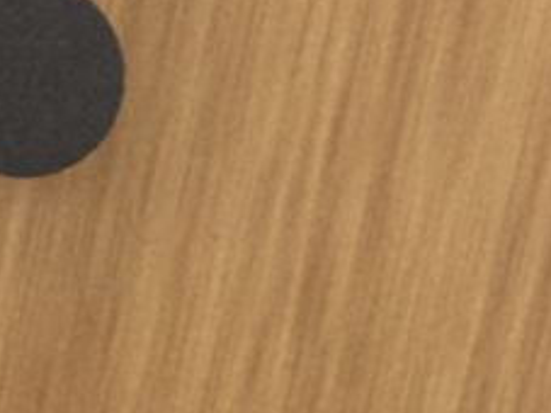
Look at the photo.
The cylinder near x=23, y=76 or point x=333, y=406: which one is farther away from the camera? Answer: Point x=333, y=406
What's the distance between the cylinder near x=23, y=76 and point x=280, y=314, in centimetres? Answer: 7.2 centimetres
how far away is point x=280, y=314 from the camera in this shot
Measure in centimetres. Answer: 19.4 centimetres
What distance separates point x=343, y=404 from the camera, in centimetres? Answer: 19.6 centimetres
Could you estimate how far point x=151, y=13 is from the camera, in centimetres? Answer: 18.8 centimetres
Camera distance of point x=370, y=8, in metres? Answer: 0.193 metres
